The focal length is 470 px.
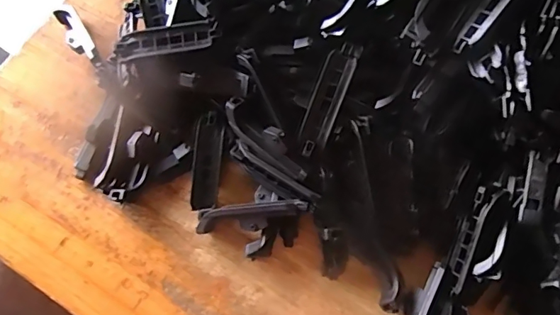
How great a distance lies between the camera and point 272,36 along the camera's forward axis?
307mm

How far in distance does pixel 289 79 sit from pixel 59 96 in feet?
0.60

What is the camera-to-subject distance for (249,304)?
303mm

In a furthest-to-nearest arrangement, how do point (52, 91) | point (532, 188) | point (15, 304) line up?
point (15, 304) → point (52, 91) → point (532, 188)

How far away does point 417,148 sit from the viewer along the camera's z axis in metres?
0.30

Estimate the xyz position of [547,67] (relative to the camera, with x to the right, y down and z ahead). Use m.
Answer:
(0.141, -0.048, 0.248)

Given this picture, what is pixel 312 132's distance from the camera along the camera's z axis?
0.29 metres

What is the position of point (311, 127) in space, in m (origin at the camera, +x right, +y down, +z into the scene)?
(0.020, -0.019, 0.294)

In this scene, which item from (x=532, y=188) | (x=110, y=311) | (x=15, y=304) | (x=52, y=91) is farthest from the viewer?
(x=15, y=304)

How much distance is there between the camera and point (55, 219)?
1.067 feet

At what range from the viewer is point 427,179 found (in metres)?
0.30

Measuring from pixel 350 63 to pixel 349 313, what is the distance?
6.20 inches

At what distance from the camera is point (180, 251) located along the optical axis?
0.31 m

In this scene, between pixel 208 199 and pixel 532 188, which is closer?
pixel 532 188

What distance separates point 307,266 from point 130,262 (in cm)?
11.8

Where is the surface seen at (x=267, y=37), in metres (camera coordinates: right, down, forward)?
(-0.008, -0.078, 0.308)

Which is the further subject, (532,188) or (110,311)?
(110,311)

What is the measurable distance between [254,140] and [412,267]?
131 millimetres

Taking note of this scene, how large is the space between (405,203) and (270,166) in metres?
0.09

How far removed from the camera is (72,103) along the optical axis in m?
0.36

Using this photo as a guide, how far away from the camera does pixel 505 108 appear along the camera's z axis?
24.7 centimetres

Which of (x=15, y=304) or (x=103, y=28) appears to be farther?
(x=15, y=304)

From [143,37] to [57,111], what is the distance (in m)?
0.10
